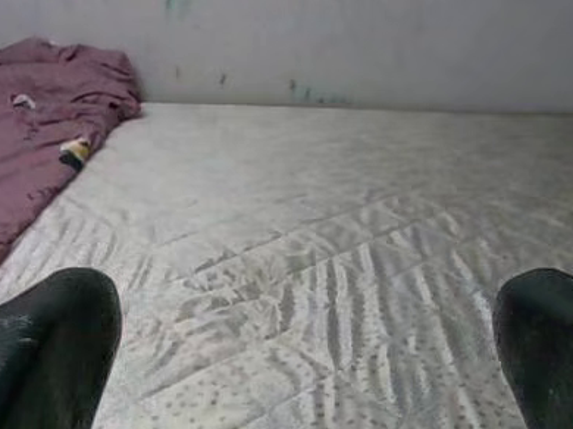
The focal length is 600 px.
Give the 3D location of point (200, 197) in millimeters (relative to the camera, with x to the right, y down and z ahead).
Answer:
(-150, -28, 1046)

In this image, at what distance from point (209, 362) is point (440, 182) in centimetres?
63.3

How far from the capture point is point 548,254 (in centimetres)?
88.9

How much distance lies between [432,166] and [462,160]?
0.238 feet

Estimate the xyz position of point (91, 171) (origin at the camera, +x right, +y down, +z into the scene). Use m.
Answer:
(-0.371, -0.081, 1.142)

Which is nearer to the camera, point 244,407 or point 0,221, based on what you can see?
point 244,407

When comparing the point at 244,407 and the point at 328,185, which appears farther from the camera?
the point at 328,185

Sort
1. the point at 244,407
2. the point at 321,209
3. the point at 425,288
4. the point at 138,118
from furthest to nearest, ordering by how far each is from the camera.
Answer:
1. the point at 138,118
2. the point at 321,209
3. the point at 425,288
4. the point at 244,407

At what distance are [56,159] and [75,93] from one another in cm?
30.2

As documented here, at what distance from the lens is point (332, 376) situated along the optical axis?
0.639m

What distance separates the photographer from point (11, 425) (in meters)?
0.062

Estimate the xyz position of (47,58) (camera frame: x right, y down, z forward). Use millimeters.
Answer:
(-577, -376, 1464)

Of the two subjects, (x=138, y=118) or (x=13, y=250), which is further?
(x=138, y=118)

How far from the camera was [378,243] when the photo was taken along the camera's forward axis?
909 millimetres

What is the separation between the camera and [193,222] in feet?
3.145

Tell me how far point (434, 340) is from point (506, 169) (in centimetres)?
59.9

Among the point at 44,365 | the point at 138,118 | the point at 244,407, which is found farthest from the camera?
the point at 138,118

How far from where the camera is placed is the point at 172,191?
1.064 metres

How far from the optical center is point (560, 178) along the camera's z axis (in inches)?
45.51

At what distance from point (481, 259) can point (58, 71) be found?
3.489 ft

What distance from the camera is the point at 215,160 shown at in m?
1.200

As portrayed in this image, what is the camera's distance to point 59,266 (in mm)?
831

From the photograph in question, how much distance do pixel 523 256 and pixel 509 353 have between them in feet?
2.771
